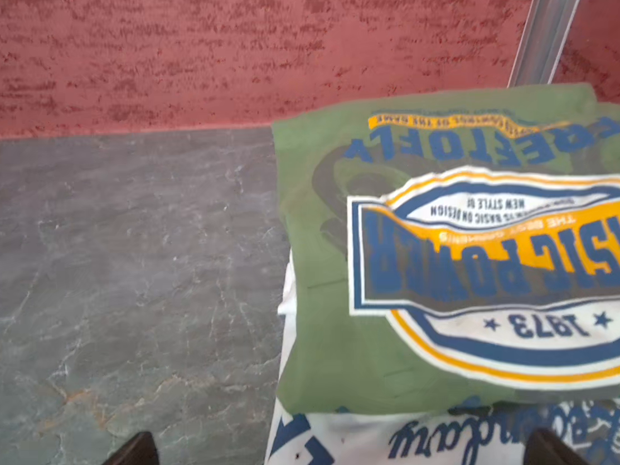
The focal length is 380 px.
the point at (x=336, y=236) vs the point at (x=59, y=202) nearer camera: point at (x=336, y=236)
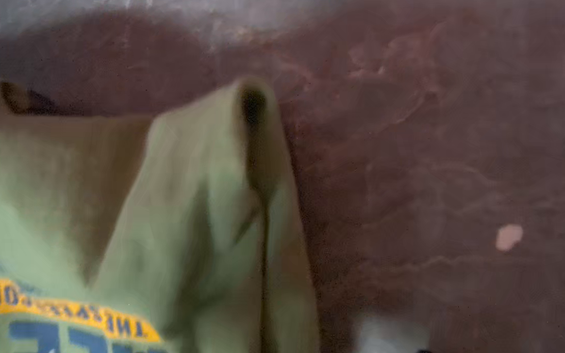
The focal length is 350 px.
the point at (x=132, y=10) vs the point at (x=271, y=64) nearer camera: point at (x=271, y=64)
